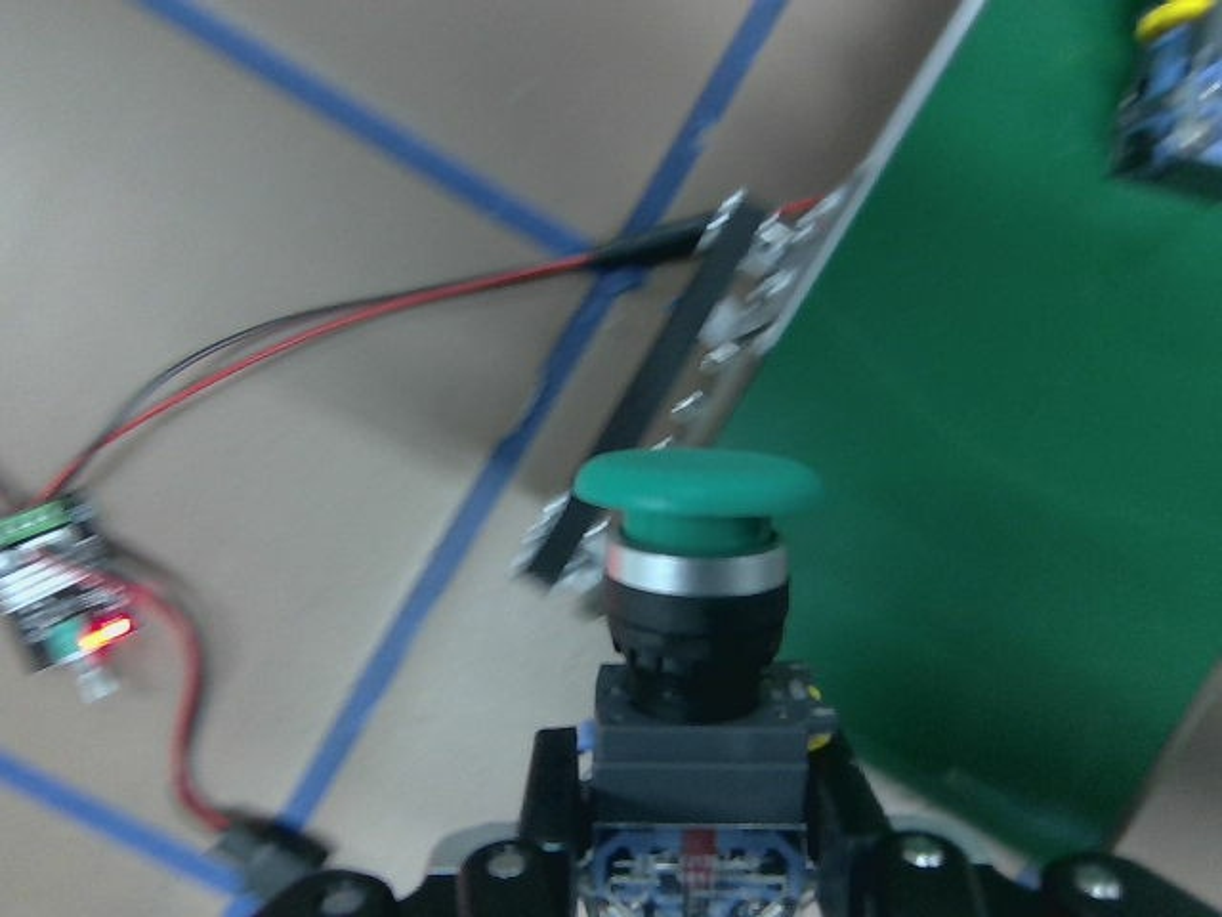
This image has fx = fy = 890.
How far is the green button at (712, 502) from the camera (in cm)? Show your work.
Real span ≈ 3.4 cm
Opposite edges: (587, 502), (814, 502)
Span in the image = 814 − 587 = 227 px
Depth = focal length × real span ÷ span in the image = 890 × 3.4 ÷ 227 = 13.3 cm
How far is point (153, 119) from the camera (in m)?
0.275
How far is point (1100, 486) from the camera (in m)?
0.224
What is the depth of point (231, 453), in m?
0.284
